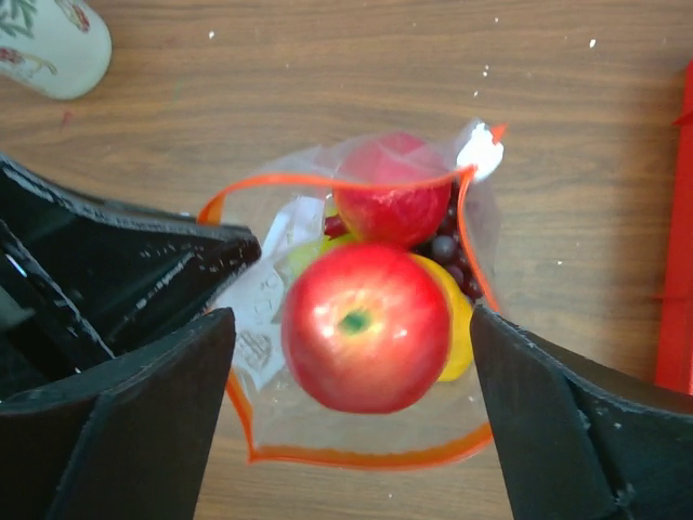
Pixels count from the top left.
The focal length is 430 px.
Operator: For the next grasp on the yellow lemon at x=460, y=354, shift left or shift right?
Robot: right
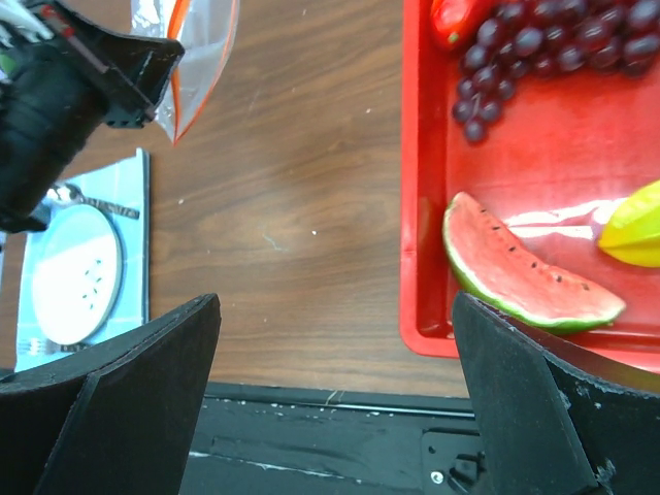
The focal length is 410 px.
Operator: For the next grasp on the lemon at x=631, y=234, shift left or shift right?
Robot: right
